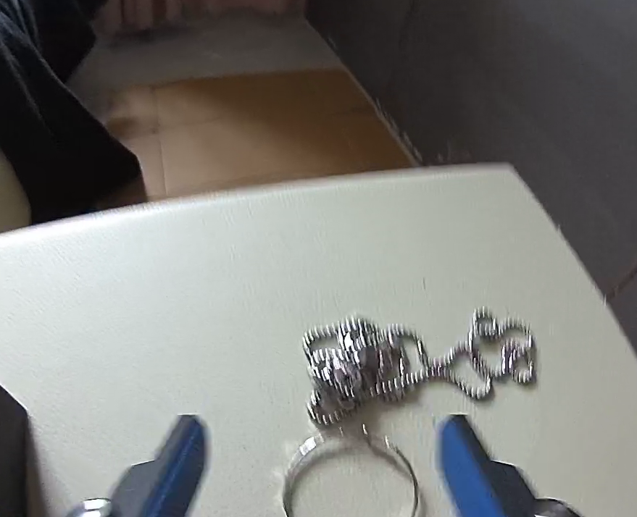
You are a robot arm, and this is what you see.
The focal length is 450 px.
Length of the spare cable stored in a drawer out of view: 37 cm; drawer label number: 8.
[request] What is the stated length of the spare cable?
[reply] 37 cm
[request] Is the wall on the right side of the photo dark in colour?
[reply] Yes, the wall on the right is dark grey.
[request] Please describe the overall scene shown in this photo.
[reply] A pale tabletop holds a tangled silver chain and a shiny ring-shaped item, with two blue-and-black gripper fingers visible at the lower edge. Beyond the table are a brownish tiled floor, a dark grey wall and some dark fabric at the upper left.
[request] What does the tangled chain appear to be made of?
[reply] It appears to be made of silver-coloured metal.
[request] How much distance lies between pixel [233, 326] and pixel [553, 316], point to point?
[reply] about 158 mm
